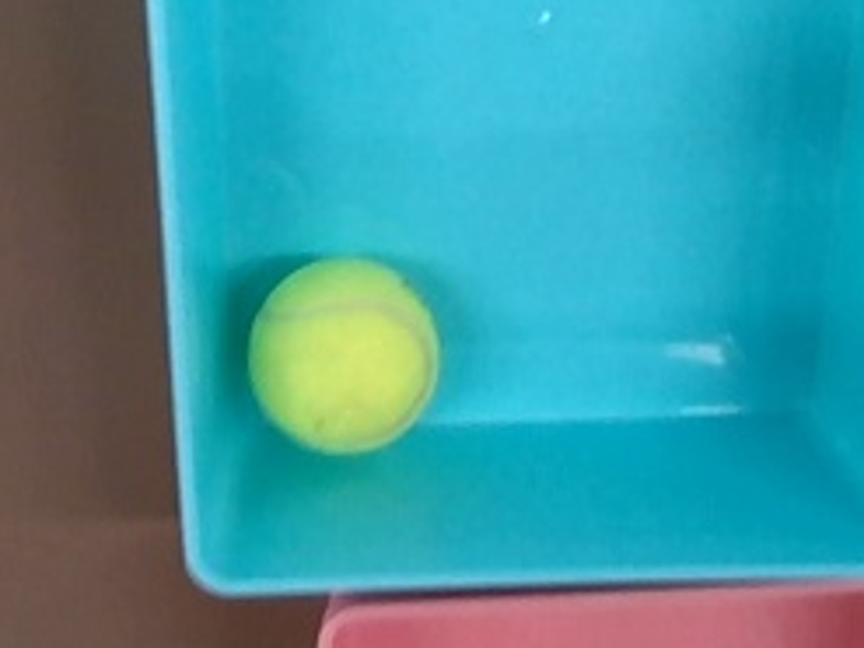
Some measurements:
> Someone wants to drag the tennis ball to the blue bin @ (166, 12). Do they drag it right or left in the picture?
Left.
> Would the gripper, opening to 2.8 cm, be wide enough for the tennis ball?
No.
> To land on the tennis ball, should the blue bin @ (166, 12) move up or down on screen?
Down.
